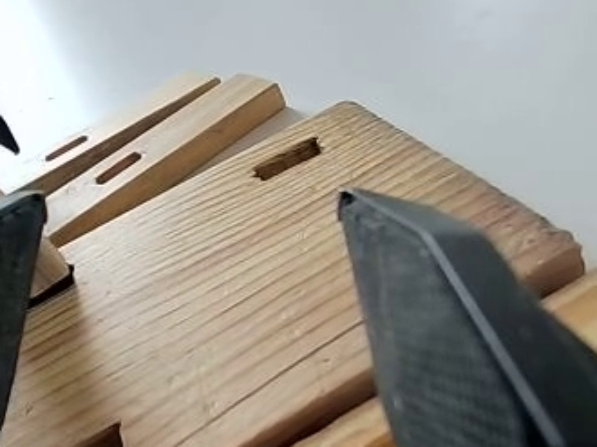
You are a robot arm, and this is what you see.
Report the point-to-point distance between the point at (337, 266) and the point at (131, 140).
[1] 32.4 cm
[2] 18.9 cm
2
Report the point-to-point distance between the point at (435, 444) and the point at (438, 417).
0.4 cm
Report the point-to-point distance between the point at (460, 361) and the point at (49, 93).
[1] 44.7 cm
[2] 116.3 cm
[3] 72.1 cm
1
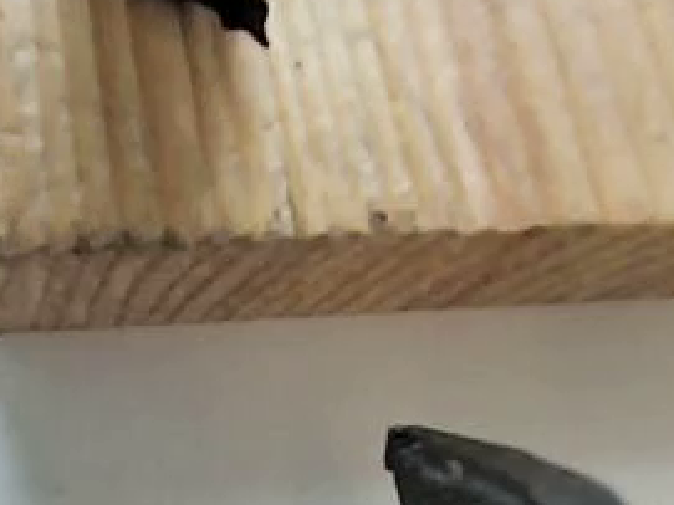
Report the point-to-point distance between the point at (31, 93) and the point at (200, 493).
[1] 3.0 cm
[2] 5.6 cm
2
Report the point-to-point distance between the point at (108, 68) and the point at (108, 182).
[1] 2.9 cm
[2] 1.5 cm
2
Report the point-to-point distance between the point at (399, 446) and the point at (95, 496).
[1] 4.1 cm
[2] 6.9 cm
1
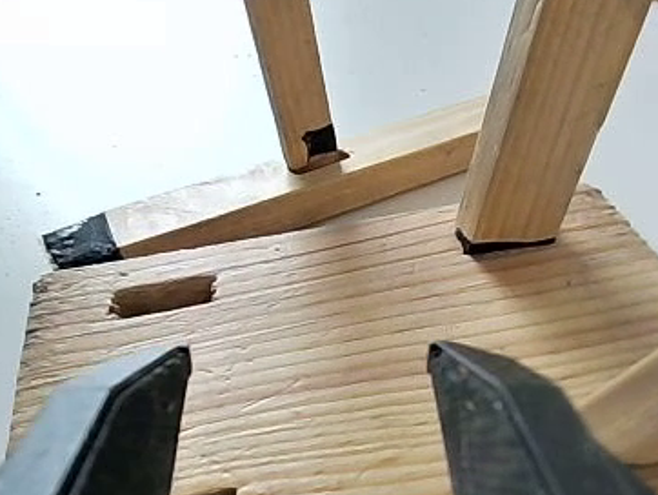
Report the point-to-point distance between the point at (477, 437) and the point at (555, 319).
[1] 26.7 cm
[2] 18.3 cm
[3] 12.5 cm
3
Report the point-to-point distance between the point at (260, 492) and the point at (268, 275).
[1] 2.3 cm
[2] 4.4 cm
[3] 8.6 cm
3
Report the point-to-point distance between the point at (108, 446) and the point at (4, 215).
[1] 26.2 cm
[2] 16.0 cm
1
